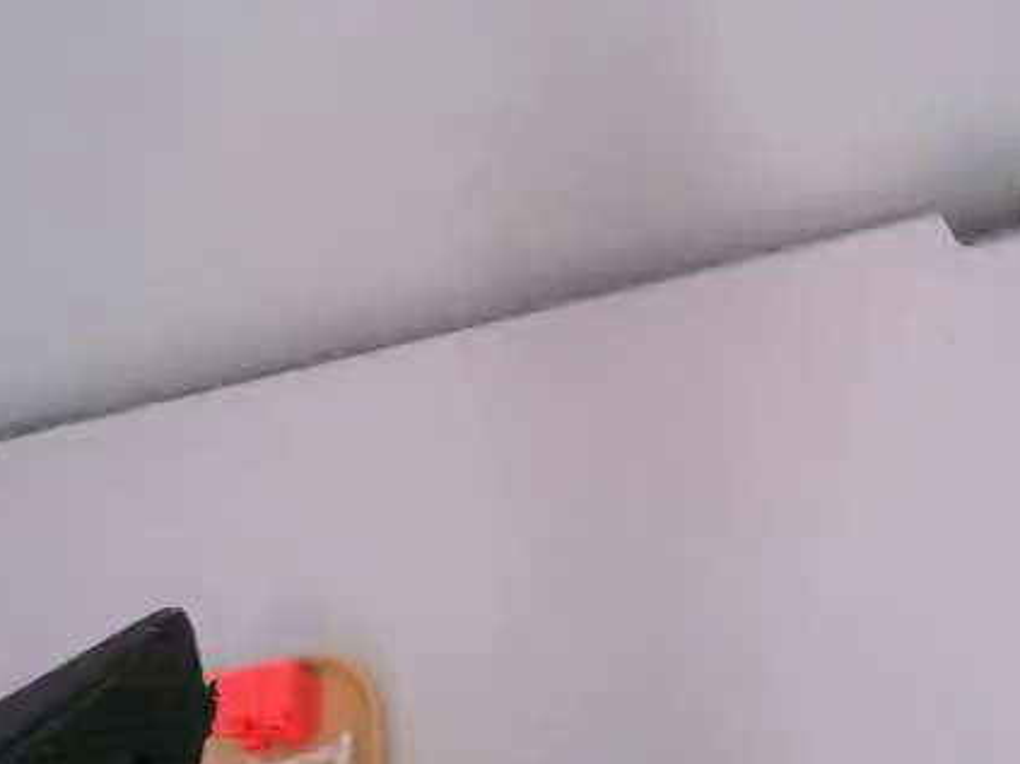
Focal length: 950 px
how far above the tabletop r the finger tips I'd estimate 28.7 cm.
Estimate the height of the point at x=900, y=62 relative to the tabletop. Its height is 8.9 cm.
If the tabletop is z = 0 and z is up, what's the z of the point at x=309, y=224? Its height is 7.7 cm.
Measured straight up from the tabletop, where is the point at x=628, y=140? Its height is 8.1 cm.
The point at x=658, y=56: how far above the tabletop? Its height is 12.5 cm.
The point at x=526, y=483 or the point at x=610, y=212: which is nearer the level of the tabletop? It's the point at x=526, y=483.
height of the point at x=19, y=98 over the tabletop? It's 18.3 cm up.
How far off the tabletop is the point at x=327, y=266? Its height is 4.7 cm.
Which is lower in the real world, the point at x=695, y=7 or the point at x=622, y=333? It's the point at x=622, y=333.
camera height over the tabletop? The camera is at 38.0 cm.
